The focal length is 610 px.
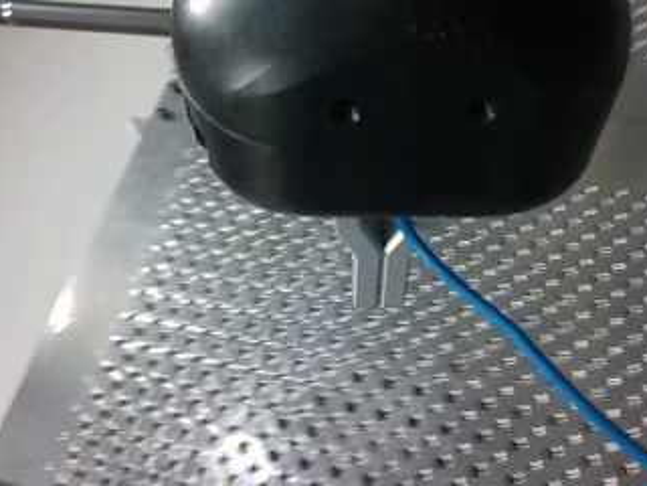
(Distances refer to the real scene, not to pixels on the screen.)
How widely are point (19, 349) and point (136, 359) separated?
0.107 m

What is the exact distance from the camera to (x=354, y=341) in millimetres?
405

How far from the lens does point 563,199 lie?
43.5cm

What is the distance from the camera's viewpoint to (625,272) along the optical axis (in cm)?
39.9

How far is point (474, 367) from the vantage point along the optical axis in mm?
383

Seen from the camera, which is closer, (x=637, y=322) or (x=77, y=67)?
(x=637, y=322)

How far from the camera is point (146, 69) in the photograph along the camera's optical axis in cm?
63.1

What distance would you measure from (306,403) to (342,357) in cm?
3.8

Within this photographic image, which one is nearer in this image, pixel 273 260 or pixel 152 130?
pixel 273 260

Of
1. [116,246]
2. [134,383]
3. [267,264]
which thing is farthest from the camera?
[116,246]

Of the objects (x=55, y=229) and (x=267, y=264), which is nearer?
(x=267, y=264)

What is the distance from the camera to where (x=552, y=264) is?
411mm

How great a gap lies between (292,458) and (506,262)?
192mm

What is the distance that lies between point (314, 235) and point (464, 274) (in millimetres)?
112

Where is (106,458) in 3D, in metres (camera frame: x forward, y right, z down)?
(0.392, -0.139, 0.138)

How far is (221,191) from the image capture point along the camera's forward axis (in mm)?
490

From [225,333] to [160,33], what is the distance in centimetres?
38.3

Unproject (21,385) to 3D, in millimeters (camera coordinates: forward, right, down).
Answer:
(429, -210, 99)

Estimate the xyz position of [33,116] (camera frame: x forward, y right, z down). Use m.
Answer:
(0.614, -0.284, -0.124)

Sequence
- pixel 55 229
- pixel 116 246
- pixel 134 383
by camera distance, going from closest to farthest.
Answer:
pixel 134 383
pixel 116 246
pixel 55 229

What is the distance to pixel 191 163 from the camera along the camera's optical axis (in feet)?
1.675

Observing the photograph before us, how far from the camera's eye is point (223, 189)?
0.491 meters

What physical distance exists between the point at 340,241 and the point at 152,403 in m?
0.170
